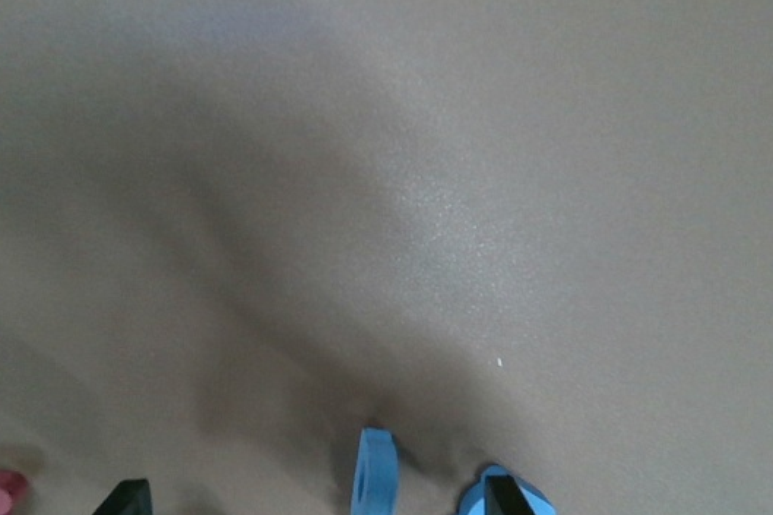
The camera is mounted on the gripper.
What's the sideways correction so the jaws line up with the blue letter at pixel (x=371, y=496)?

1.5 cm right

